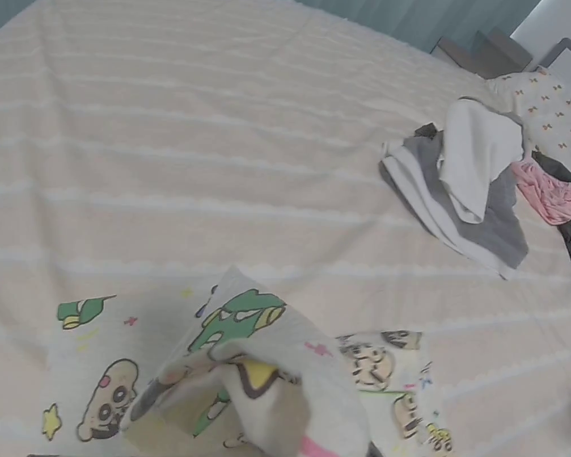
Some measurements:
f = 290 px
| the point at (164,35) z-depth | 526mm |
| distance from camera to the point at (232,67) | 508mm |
| depth to the point at (465,432) | 234mm |
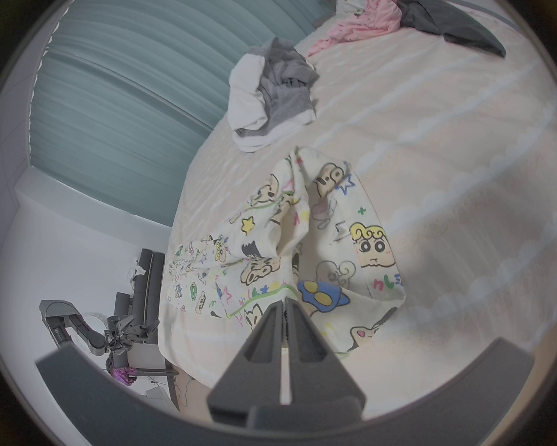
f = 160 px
| the point at (182,169) z-depth | 1523mm |
| distance from camera to the point at (408,267) | 97mm |
| depth to the point at (172,114) | 1045mm |
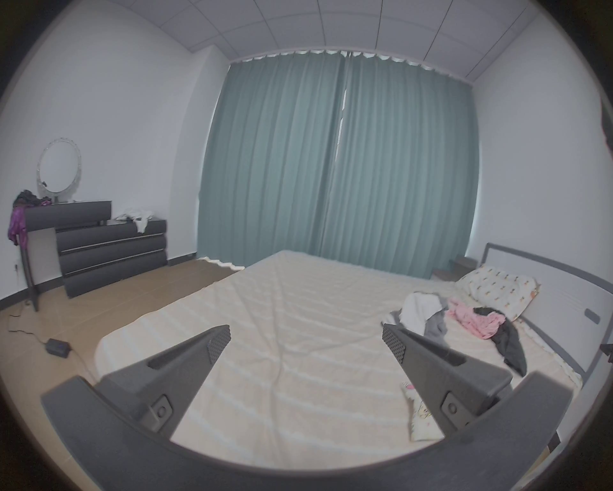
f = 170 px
| the point at (434,133) z-depth | 1283mm |
| distance from camera to the point at (409,174) | 1431mm |
| depth to the point at (381,253) | 1615mm |
